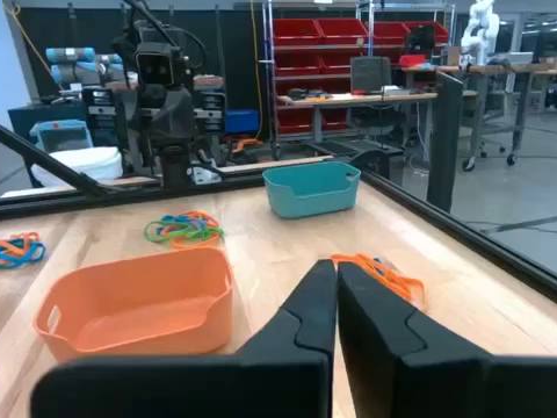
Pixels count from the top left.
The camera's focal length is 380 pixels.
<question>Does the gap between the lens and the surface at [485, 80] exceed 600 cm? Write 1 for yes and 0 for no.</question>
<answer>0</answer>
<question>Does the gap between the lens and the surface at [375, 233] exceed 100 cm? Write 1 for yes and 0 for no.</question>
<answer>0</answer>
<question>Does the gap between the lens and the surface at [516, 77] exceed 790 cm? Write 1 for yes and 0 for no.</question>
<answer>0</answer>
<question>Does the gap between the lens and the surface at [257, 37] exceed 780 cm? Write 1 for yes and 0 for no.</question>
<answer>0</answer>
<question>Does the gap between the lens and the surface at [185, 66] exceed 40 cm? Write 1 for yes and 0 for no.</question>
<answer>1</answer>
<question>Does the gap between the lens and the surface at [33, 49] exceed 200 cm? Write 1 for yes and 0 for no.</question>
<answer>1</answer>
